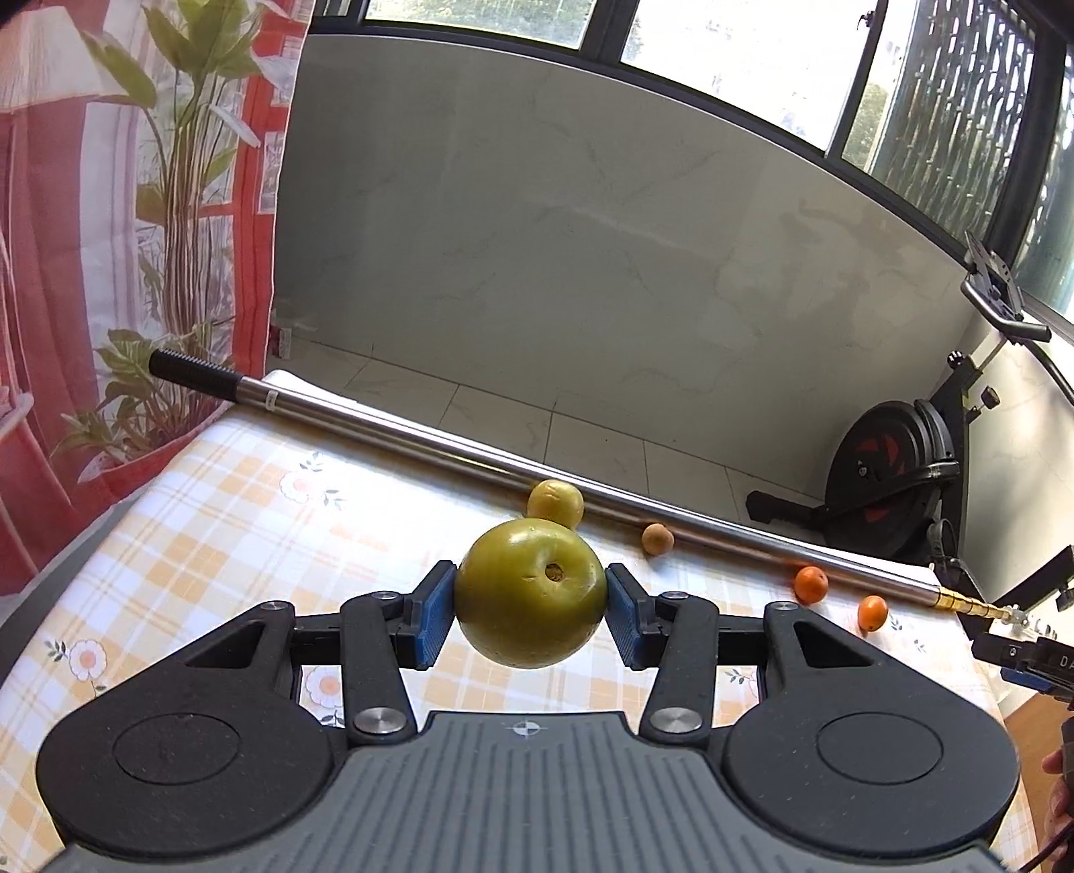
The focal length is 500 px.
Depth check: is the black grip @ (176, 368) closer to or farther from the camera than the yellow-green fruit @ (531, 589) is? Pick closer or farther.
a. farther b. closer
a.

In the robot's view, is the yellow-green fruit @ (531, 589) wider than 5.7 centimeters?
a. Yes b. No
b.

With the yellow-green fruit @ (531, 589) as the goal, is the required motion of the black grip to the left or to the right in the image?
a. left b. right
b.

Considering only the image's vertical axis, to reach the yellow-green fruit @ (531, 589), which way does the black grip need to move?
a. down b. up
a.

